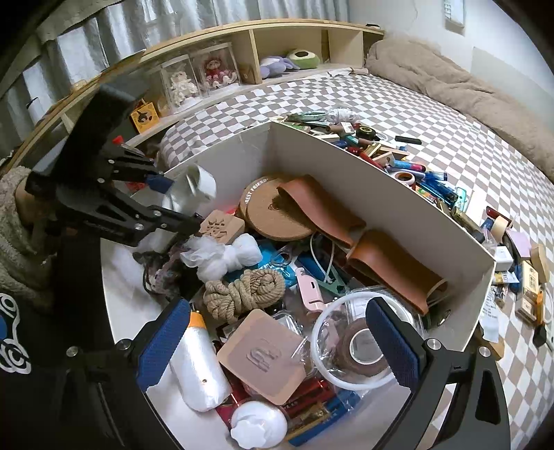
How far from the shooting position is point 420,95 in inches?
26.86

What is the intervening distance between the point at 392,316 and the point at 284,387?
0.371ft

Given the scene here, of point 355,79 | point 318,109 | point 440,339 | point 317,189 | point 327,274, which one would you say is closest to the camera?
point 440,339

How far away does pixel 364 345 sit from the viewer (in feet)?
0.457

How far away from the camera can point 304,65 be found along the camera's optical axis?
30.80 inches

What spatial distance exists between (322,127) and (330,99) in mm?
285

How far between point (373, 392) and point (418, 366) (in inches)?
5.24

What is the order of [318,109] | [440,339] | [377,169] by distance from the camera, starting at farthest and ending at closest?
[318,109]
[377,169]
[440,339]

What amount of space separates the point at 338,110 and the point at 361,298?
1.595 ft

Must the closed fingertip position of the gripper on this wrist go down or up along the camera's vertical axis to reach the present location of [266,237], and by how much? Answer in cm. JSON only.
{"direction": "up", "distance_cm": 3.8}

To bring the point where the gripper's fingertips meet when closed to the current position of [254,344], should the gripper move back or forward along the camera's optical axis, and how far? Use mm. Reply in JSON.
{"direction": "forward", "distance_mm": 38}

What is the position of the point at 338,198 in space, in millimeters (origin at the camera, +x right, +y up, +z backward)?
(71, 48, -246)

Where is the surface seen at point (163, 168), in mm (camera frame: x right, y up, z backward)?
(-347, 209, -552)

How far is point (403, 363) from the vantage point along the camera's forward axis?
65 millimetres

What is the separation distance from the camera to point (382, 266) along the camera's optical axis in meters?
0.188

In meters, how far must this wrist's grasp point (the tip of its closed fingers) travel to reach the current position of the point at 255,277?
0.068

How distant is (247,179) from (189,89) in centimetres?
62.4

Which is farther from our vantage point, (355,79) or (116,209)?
(355,79)

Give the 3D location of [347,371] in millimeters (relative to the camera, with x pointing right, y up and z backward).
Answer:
(53, -103, -136)

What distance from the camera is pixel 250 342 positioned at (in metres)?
0.169

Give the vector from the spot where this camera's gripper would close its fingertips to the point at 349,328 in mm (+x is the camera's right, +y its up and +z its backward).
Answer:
(54, -34, -21)

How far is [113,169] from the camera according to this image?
0.508 feet

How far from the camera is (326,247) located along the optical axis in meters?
0.236

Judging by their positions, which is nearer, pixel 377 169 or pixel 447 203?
pixel 377 169

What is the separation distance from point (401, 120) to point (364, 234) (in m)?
0.554

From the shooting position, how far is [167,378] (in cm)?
13.6

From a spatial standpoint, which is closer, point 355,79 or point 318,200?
point 318,200
